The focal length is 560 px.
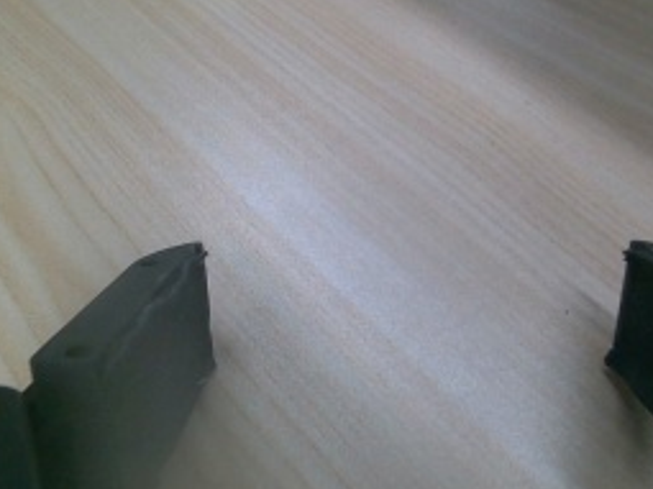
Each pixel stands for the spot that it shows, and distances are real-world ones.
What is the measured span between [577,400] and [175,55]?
0.123 meters

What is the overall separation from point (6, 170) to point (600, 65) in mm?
143

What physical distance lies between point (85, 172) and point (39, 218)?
14 millimetres

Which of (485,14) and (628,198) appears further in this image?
(485,14)

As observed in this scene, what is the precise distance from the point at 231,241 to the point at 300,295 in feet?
0.064

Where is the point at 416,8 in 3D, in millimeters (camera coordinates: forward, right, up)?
(148, 24, 63)

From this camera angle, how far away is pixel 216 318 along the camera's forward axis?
0.359 ft

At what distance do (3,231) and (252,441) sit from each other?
0.234 feet

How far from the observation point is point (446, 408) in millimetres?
97

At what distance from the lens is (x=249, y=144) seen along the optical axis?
0.129 meters

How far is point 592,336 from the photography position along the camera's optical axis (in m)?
0.101

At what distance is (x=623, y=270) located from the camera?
0.107 meters

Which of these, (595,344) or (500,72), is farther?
(500,72)

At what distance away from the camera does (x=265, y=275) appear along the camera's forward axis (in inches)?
4.45

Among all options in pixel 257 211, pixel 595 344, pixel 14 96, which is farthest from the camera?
pixel 14 96

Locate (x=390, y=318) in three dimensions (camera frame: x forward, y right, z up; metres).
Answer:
(0.106, 0.012, -0.014)

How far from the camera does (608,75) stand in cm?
13.2

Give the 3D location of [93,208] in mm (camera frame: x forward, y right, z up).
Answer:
(124, -50, 8)

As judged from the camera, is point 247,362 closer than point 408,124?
Yes

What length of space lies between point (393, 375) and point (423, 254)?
0.084 ft

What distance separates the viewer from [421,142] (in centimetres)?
12.6

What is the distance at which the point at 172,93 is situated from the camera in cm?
13.9

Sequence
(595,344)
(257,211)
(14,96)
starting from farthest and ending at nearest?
(14,96) → (257,211) → (595,344)
